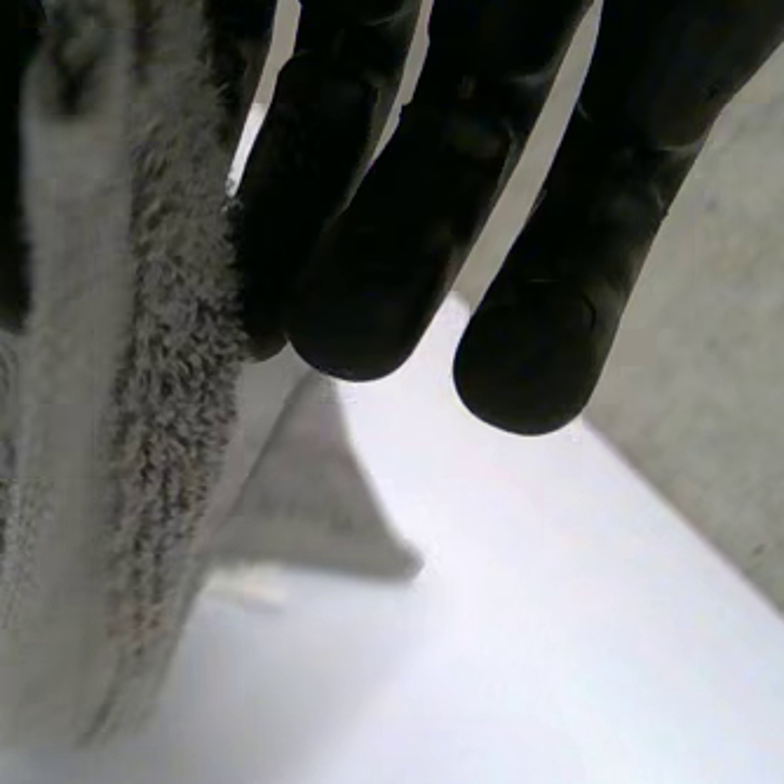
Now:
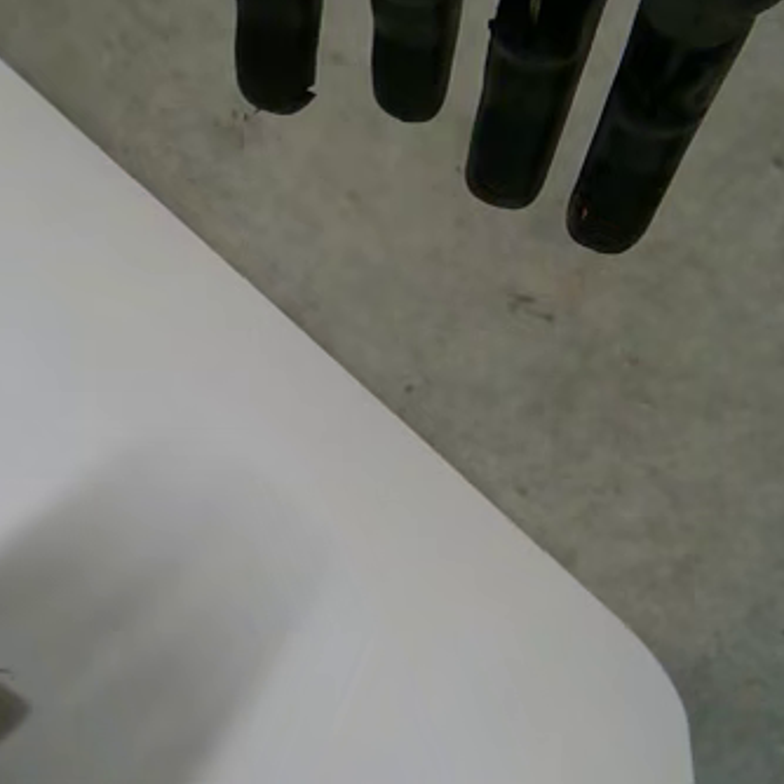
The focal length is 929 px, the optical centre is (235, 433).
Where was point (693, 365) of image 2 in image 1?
out of view
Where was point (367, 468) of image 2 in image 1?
[721, 637]
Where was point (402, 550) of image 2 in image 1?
[770, 737]
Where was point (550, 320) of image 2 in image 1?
out of view
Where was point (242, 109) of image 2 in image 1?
hidden
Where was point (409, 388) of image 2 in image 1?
[760, 549]
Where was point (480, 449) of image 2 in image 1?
out of view
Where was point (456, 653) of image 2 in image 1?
out of view
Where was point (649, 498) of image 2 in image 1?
out of view
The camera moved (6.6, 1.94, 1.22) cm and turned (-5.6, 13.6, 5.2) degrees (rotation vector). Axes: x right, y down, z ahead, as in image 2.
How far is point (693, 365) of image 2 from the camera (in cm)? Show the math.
Same point in image 1: out of view, so can't triangulate
Depth by eye ≈ 53.0 cm
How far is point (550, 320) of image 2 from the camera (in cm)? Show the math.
Same point in image 1: out of view, so can't triangulate
Depth by eye ≈ 55.0 cm
